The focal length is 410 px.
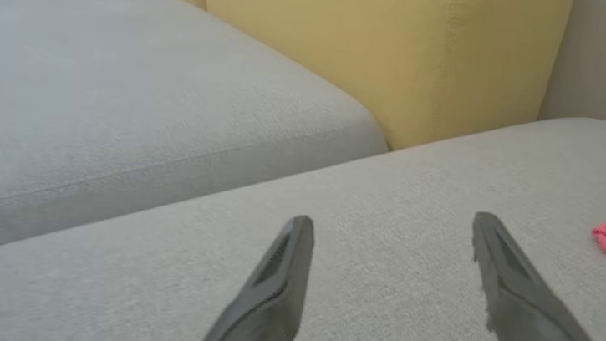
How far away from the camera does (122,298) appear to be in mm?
256

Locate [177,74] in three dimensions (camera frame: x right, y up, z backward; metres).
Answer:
(-0.181, 0.142, -0.665)

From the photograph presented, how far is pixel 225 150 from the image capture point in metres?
0.532

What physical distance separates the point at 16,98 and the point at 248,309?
0.634 meters

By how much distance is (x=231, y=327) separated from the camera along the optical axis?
76 mm

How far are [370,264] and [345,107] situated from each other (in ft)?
1.352

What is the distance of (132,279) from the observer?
0.888ft

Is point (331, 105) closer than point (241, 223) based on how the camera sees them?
No

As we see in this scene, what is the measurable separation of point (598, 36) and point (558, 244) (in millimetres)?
559

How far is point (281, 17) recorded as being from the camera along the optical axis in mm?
970

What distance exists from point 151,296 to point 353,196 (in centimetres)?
16.6

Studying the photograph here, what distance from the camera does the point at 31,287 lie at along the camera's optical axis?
273mm

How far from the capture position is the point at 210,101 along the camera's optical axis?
23.43 inches

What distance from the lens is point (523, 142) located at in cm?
45.7

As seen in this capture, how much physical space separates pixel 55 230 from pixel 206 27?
67.4 cm

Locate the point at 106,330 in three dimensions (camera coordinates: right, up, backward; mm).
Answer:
(-102, -85, -233)

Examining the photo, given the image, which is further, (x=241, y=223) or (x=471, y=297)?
(x=241, y=223)

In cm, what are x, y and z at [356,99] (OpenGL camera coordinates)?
(9.9, 13.1, -75.1)

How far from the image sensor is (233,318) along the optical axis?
0.078 metres

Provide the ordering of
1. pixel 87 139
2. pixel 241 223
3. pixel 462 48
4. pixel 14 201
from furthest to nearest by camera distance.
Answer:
pixel 462 48 → pixel 87 139 → pixel 14 201 → pixel 241 223

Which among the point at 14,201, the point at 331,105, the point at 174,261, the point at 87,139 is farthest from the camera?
the point at 331,105

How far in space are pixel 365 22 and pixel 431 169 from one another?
1.280ft

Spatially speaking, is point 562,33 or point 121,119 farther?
point 562,33
